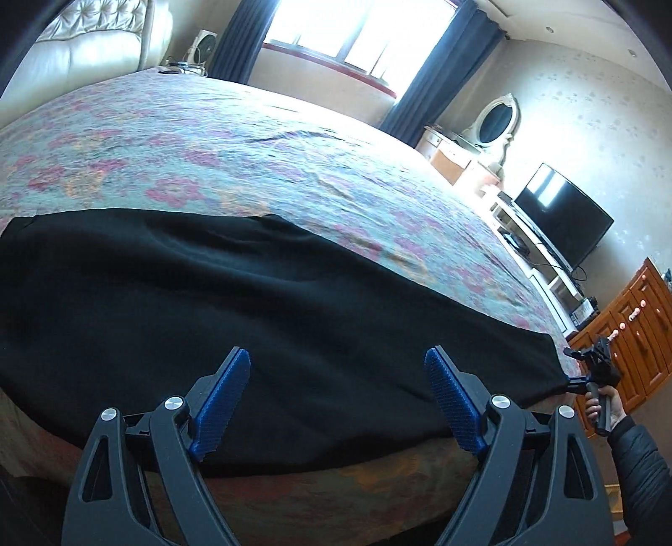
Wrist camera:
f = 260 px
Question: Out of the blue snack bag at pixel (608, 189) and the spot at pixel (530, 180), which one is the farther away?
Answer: blue snack bag not found

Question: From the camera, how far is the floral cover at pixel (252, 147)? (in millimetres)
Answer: 459 millimeters

